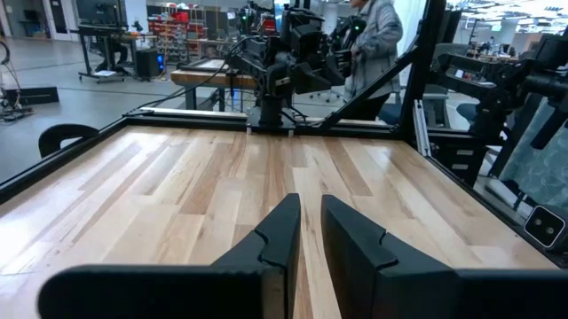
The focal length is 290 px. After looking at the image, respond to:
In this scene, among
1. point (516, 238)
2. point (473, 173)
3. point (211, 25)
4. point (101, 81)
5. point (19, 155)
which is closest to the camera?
point (516, 238)

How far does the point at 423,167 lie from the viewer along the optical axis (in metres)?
0.621

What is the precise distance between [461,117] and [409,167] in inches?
114.19

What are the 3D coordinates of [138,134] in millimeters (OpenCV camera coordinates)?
(-357, -70, 690)

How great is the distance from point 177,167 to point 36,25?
6429mm

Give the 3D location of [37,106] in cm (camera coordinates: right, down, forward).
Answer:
(-323.4, -73.8, 370.0)

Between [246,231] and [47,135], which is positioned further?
[47,135]

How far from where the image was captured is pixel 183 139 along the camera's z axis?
2.224 feet

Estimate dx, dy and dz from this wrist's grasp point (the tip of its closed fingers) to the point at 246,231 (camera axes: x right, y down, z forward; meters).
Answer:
(-0.062, 0.070, 0.264)

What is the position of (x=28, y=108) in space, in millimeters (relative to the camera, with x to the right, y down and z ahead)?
(-3185, -680, 3520)

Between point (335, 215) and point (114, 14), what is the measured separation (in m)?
5.465

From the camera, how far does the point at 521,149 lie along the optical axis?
267.8 centimetres

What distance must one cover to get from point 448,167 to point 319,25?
0.574 m

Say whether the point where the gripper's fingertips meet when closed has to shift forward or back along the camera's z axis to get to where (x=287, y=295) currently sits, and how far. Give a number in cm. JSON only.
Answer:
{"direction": "back", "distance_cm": 4.6}

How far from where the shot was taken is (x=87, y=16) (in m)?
4.303

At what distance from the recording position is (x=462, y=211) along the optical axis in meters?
0.457

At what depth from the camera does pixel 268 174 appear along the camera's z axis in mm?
534

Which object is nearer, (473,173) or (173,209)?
(173,209)

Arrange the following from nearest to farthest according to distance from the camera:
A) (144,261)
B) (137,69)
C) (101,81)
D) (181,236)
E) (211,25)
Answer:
(144,261)
(181,236)
(211,25)
(137,69)
(101,81)

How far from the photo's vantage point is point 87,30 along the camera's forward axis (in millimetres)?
4355

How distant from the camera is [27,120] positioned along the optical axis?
329.4cm

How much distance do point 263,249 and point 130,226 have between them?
14.40 inches

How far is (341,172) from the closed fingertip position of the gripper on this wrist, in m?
0.466

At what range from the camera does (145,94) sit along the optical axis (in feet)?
15.052

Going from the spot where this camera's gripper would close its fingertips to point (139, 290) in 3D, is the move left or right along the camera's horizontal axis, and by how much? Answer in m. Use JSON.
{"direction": "left", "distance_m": 0.028}

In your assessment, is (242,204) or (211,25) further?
(211,25)

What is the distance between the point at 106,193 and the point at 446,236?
1.637ft
